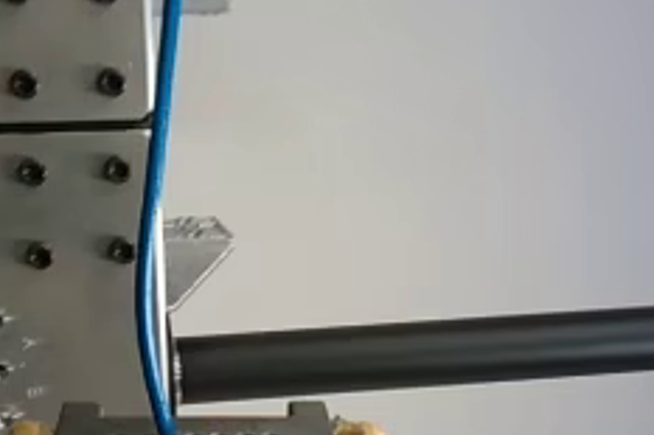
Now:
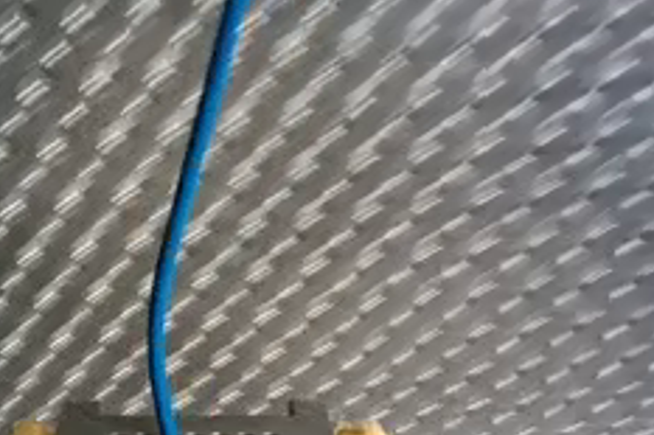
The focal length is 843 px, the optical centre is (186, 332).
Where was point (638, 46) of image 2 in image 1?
out of view
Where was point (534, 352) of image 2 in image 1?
out of view
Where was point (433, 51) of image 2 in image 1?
out of view
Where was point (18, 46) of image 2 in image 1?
out of view
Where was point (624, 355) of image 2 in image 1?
out of view
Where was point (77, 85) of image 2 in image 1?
out of view
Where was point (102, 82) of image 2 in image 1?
out of view
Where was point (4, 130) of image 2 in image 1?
out of view
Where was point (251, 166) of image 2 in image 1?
out of view
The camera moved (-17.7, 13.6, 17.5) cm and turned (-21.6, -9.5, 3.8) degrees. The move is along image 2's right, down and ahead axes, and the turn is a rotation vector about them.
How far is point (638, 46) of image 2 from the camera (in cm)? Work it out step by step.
In image 1: out of view, so can't triangulate
Depth ≈ 25.6 cm
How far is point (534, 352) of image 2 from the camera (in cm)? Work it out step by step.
In image 1: out of view, so can't triangulate
Depth ≈ 33.0 cm
